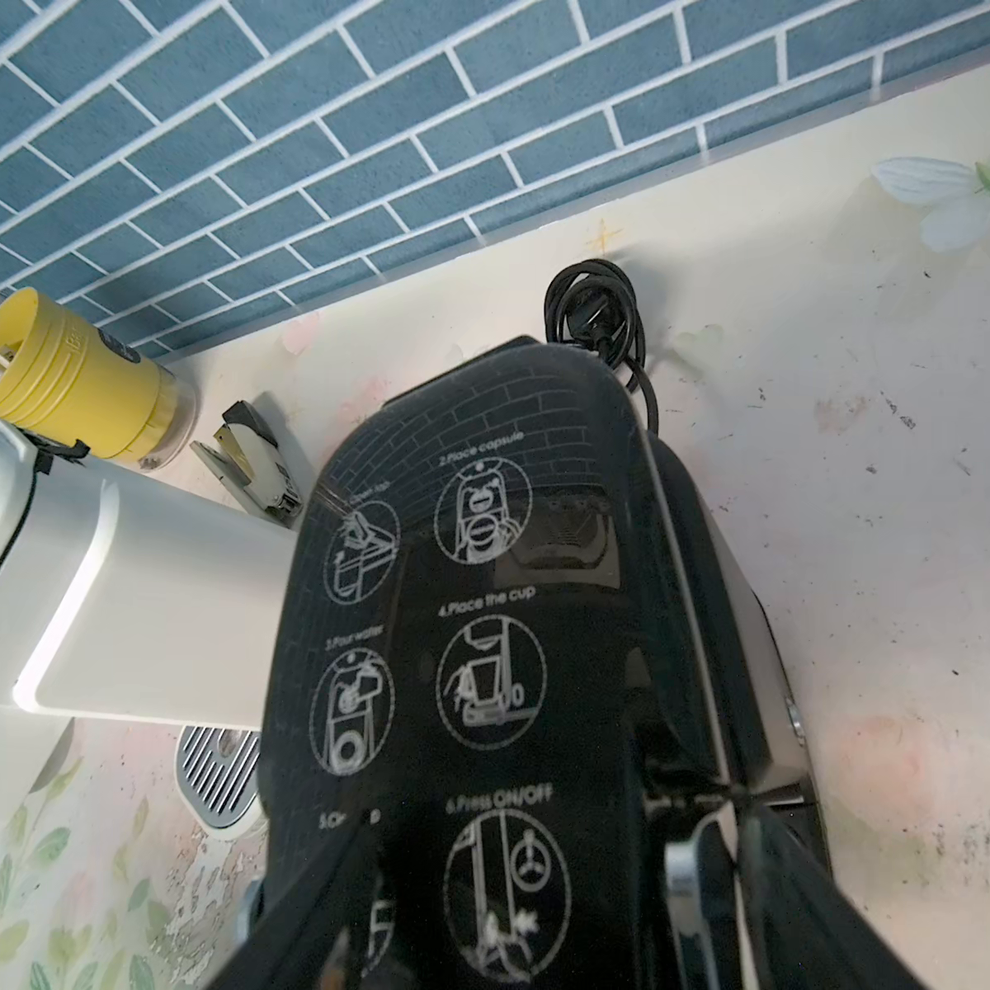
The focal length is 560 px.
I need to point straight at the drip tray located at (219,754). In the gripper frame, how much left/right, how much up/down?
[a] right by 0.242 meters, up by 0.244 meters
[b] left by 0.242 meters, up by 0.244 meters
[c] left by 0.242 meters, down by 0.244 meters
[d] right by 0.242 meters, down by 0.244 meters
c

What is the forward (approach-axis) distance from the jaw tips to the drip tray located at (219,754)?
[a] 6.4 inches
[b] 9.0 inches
b

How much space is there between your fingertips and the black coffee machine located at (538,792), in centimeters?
1.3 centimeters.

